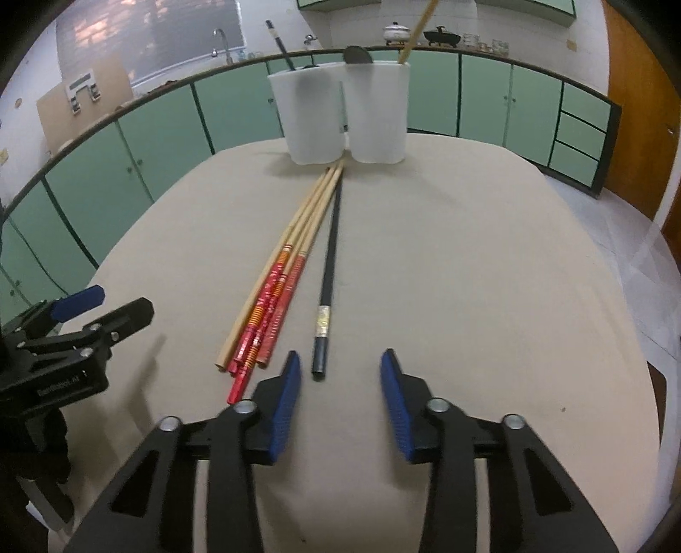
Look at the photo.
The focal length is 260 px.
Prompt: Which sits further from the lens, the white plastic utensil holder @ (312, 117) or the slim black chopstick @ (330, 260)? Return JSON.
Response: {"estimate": "white plastic utensil holder"}

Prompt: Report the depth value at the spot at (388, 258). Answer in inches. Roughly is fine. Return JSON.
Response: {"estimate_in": 7}

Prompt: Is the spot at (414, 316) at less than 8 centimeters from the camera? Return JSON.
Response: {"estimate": false}

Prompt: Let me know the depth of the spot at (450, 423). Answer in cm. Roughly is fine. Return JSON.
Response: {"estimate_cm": 6}

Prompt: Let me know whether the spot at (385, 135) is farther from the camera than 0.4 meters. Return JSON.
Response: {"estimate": false}

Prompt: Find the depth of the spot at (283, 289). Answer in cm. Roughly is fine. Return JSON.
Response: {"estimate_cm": 16}

